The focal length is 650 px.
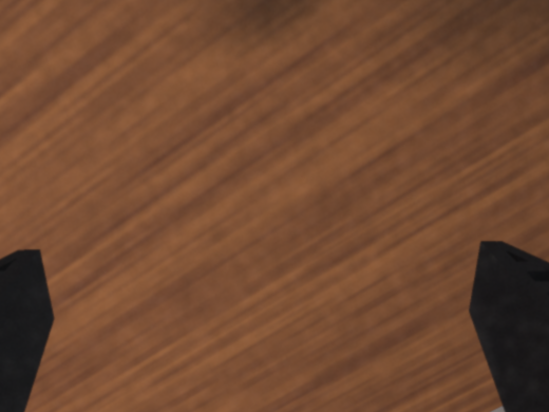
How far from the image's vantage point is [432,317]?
236 millimetres

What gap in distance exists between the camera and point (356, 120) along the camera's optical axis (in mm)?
200

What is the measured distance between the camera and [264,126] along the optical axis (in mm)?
199

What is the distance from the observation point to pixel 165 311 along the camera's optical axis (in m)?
0.228

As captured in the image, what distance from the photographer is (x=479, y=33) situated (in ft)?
0.621

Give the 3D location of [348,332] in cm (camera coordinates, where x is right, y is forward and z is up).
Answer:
(2.7, 23.7, -4.6)

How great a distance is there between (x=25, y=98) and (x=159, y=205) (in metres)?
0.052

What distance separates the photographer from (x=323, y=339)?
0.238 m

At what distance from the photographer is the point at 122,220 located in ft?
0.692

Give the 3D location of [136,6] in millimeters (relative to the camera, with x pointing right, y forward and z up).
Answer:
(-38, 181, 55)

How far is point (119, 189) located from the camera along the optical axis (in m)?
0.206

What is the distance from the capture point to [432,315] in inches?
9.26

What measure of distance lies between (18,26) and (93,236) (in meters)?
0.069

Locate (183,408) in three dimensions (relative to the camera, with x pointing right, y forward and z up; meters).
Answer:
(-0.035, 0.250, -0.078)
